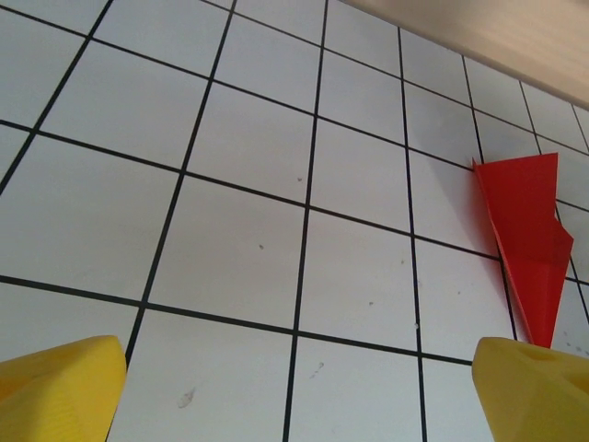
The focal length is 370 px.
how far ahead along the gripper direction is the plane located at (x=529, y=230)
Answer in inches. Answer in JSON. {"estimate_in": 9.4}
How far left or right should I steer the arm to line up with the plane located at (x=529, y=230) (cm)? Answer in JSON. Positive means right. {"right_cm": 22.3}
